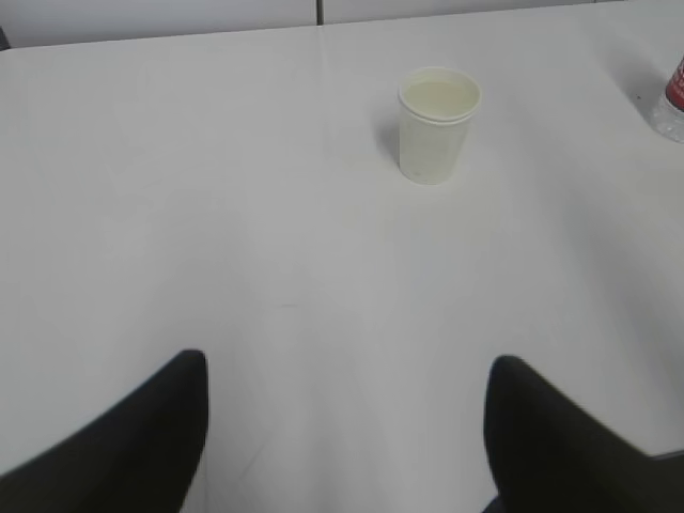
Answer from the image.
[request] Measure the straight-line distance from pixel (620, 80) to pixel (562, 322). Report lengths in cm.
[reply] approx 34.7 cm
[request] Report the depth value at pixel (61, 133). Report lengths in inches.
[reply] Close to 21.1 in.
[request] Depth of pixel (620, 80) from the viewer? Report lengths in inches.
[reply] Depth: 23.6 in.
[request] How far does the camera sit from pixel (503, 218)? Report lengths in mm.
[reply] The camera is 466 mm from pixel (503, 218).
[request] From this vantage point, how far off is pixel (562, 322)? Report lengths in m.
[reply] It's about 0.398 m away.
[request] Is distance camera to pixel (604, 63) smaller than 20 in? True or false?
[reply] false
